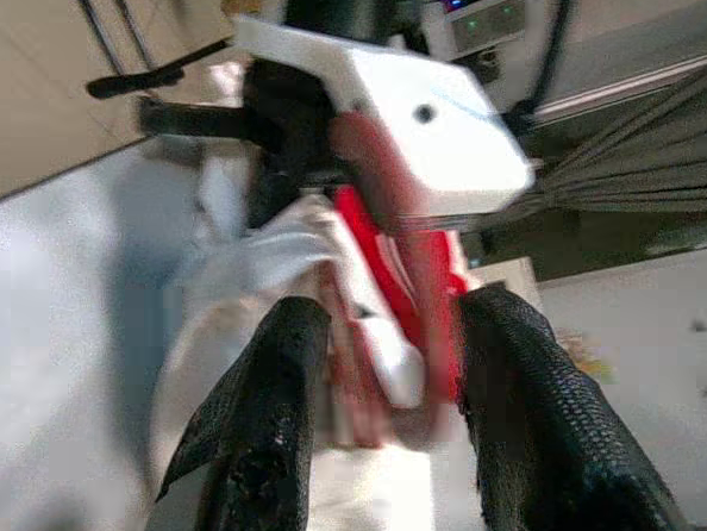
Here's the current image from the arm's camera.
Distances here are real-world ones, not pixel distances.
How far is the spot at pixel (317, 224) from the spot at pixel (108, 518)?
11.2 cm

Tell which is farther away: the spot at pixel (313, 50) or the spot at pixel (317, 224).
The spot at pixel (317, 224)

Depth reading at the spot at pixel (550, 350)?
7.2 cm

